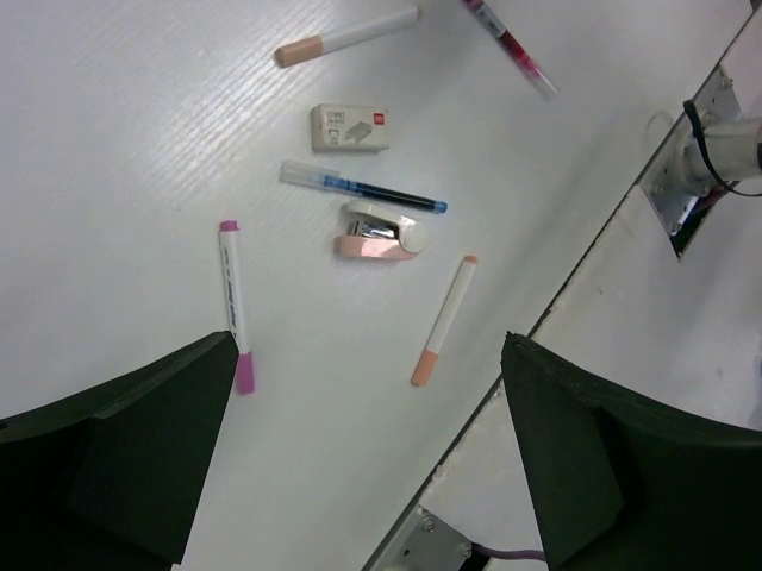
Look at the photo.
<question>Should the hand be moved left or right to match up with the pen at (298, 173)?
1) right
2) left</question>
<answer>2) left</answer>
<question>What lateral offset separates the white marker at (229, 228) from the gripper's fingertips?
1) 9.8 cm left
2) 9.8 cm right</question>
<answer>1) 9.8 cm left</answer>
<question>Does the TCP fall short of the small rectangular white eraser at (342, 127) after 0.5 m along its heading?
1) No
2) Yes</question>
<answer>1) No</answer>
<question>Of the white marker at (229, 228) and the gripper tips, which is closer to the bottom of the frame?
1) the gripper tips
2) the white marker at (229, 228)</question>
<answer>1) the gripper tips</answer>
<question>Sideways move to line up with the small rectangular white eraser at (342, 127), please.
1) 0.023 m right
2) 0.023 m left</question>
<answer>2) 0.023 m left</answer>
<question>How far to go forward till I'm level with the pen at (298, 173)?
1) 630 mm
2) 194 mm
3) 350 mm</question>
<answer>2) 194 mm</answer>
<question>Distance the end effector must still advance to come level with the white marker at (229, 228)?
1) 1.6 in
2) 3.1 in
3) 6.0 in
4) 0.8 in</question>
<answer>3) 6.0 in</answer>
